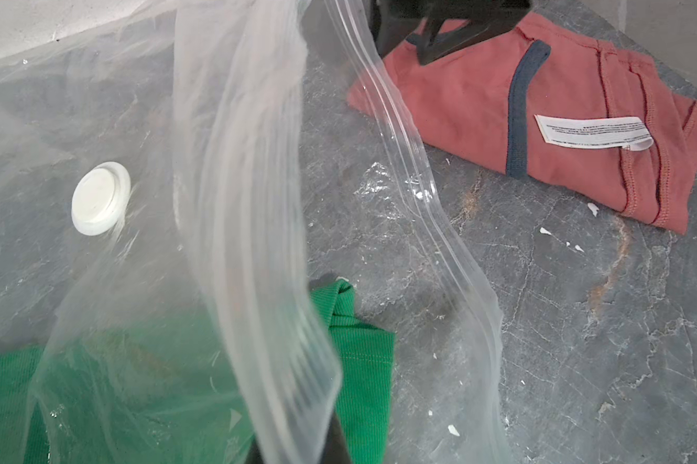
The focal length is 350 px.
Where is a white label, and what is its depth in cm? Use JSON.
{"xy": [625, 133], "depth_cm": 29.5}
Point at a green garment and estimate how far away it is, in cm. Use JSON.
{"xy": [143, 437], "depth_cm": 20.3}
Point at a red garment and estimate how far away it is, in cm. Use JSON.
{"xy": [594, 81], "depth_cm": 32.3}
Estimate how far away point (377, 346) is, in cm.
22.6
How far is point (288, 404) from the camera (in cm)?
7.6
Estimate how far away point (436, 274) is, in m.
0.254
